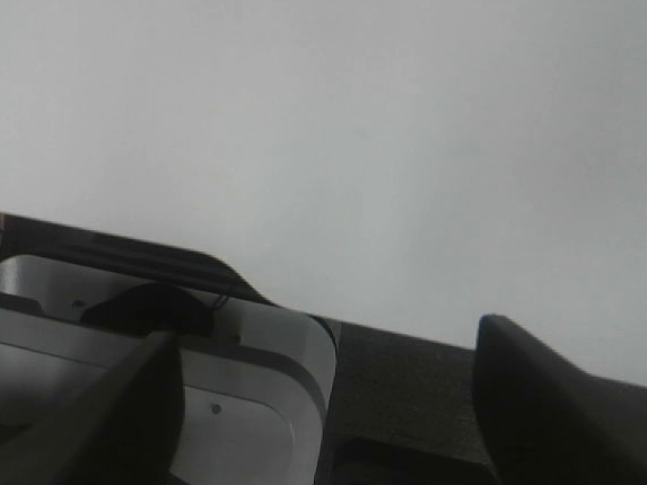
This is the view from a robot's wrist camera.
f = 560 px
Measure the spot at 494,178 to the spot at 317,44, straight line.
A: 253 millimeters
B: 121 millimeters
C: 1108 millimeters
D: 529 millimeters
B
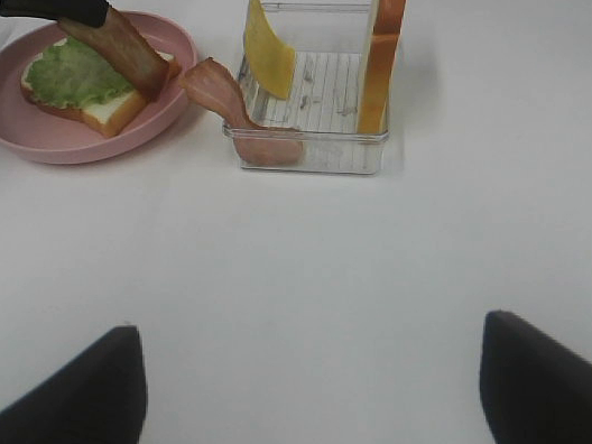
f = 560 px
Measure the spot at 564,167 to the spot at 586,349, straight line.
A: 36 millimeters
B: 352 millimeters
C: 77 millimeters
D: 165 millimeters
D
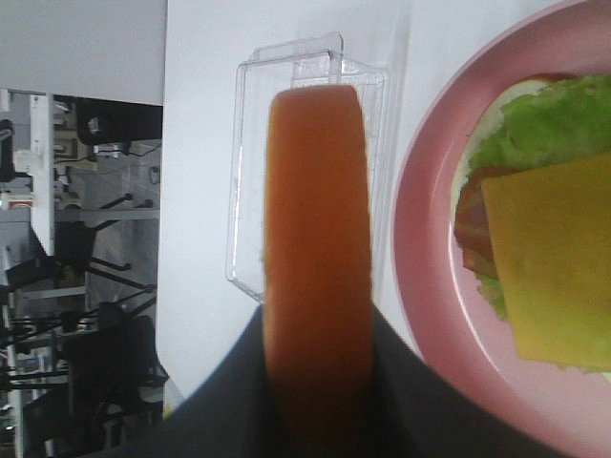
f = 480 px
Measure the spot at 482,435 to the spot at 583,93, straight line.
A: 96 millimeters
B: 55 millimeters
C: 168 millimeters
C
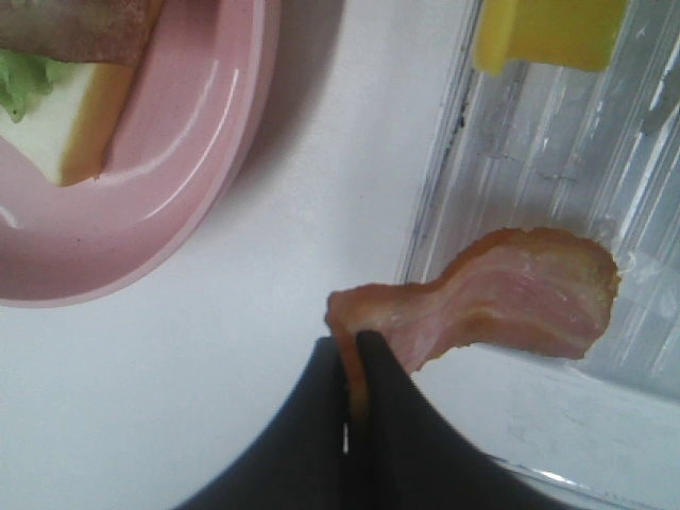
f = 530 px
Measure the spot at 507,406 to the spot at 646,317, straight line.
A: 28 millimeters
B: 54 millimeters
B
